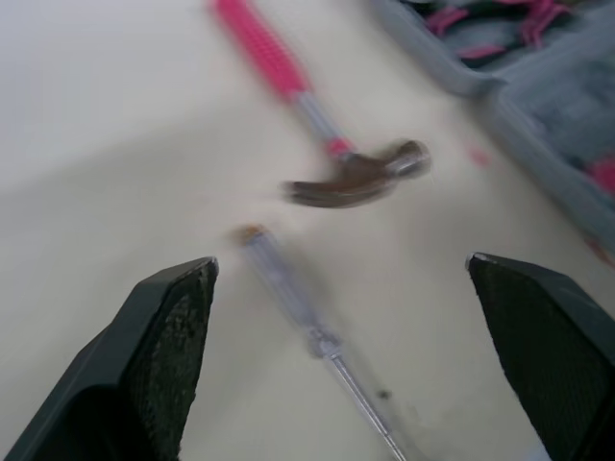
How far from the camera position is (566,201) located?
188mm

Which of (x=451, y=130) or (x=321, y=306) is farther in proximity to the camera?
(x=451, y=130)

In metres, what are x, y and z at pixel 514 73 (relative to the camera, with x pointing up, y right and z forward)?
(0.089, 0.113, 0.213)

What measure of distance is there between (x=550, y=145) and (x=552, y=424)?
0.572ft

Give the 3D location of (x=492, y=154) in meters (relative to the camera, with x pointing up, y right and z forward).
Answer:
(0.042, 0.097, 0.206)

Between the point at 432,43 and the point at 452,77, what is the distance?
23mm

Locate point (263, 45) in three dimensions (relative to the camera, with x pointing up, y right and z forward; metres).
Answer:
(0.107, -0.029, 0.218)

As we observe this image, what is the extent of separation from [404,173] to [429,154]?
2.0cm

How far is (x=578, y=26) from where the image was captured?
0.234m

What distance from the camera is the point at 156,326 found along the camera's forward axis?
0.063 m

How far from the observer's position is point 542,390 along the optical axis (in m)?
0.073

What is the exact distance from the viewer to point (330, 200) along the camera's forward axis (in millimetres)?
188

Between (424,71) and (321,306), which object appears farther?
(424,71)

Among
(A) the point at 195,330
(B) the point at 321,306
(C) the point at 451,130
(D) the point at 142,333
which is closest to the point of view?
(D) the point at 142,333

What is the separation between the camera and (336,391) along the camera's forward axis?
15.3 centimetres

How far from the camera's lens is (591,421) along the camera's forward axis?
6.0cm

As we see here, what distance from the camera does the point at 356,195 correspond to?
0.627 feet

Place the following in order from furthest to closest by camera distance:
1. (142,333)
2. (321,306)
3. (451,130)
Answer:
(451,130)
(321,306)
(142,333)

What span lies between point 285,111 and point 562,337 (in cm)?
17.6

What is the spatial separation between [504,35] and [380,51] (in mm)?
76

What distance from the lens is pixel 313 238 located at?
0.592ft

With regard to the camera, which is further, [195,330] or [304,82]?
[304,82]

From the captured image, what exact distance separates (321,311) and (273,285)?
2.4 centimetres
